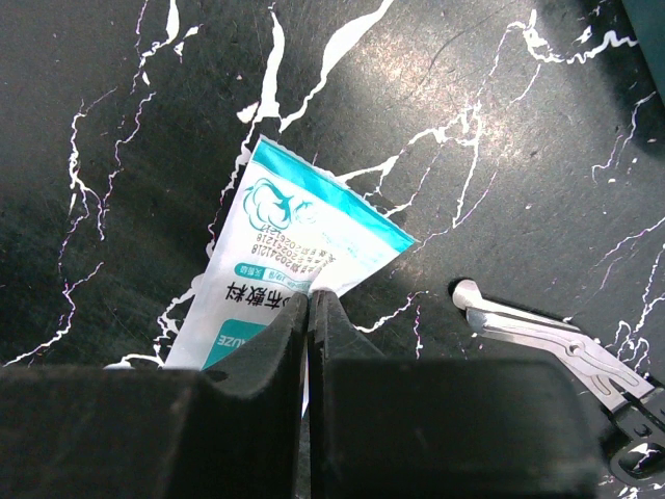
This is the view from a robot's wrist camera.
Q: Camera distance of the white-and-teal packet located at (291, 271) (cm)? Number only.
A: 14.2
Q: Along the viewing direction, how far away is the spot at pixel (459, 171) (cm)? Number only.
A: 13.7
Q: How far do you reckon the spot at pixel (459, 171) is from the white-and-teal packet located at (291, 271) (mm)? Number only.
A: 67
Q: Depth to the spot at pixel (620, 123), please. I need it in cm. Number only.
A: 13.3
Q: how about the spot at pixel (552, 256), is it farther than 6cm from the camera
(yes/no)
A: yes
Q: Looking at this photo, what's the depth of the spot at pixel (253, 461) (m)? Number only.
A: 0.059
